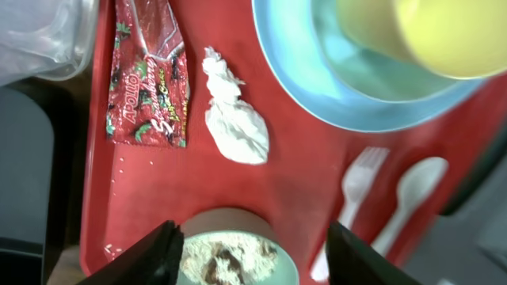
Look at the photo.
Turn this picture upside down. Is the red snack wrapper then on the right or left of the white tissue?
right
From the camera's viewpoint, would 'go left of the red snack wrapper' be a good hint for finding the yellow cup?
no
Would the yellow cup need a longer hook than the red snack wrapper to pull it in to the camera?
no
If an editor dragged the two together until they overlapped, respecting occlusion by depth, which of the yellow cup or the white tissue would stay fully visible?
the yellow cup
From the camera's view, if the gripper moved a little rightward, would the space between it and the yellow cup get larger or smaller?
smaller
